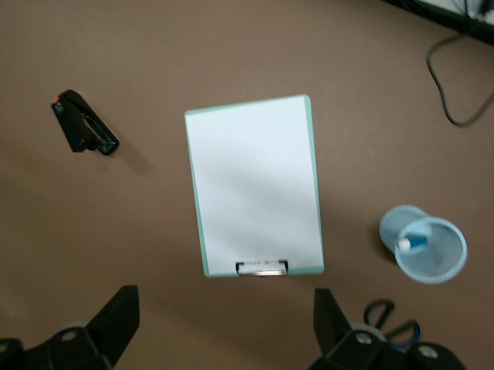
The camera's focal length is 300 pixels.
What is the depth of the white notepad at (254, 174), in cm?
53.2
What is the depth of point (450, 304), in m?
0.496
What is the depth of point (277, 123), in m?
0.511
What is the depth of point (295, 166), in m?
0.513
